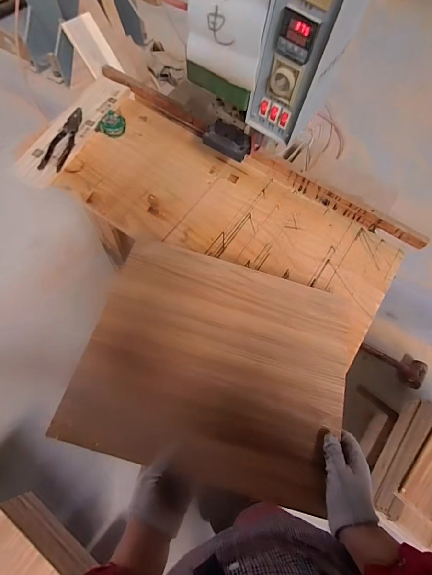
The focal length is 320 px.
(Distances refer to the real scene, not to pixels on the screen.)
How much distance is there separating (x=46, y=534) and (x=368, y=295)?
3.401ft

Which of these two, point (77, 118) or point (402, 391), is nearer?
point (77, 118)

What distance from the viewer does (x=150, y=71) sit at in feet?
5.069

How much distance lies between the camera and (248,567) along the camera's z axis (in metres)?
0.373

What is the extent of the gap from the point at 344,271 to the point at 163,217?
0.401 metres

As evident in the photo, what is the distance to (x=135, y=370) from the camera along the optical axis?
0.483 m

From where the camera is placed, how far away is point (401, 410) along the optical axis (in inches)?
46.98

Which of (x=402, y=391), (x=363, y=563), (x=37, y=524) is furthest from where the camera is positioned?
(x=402, y=391)

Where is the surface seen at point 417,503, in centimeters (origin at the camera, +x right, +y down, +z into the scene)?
(54.3, 58.3, 85.8)

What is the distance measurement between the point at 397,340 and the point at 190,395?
1269 millimetres

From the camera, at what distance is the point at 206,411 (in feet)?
1.612

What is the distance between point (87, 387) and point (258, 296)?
1.010ft

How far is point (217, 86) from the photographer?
1.661ft

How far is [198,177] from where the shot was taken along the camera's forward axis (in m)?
0.746

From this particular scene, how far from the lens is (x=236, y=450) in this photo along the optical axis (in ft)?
1.556

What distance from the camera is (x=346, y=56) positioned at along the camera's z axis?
144.9 centimetres

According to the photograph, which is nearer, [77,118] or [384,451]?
[77,118]

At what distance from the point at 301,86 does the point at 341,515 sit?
57.4 centimetres

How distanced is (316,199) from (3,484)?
135.3cm

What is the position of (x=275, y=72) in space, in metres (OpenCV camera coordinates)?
(0.083, -0.304, 0.449)

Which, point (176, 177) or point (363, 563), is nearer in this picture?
point (363, 563)

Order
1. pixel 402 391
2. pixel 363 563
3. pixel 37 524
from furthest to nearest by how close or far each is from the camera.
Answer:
1. pixel 402 391
2. pixel 37 524
3. pixel 363 563

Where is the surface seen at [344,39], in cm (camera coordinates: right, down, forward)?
(18.2, -35.3, 45.3)
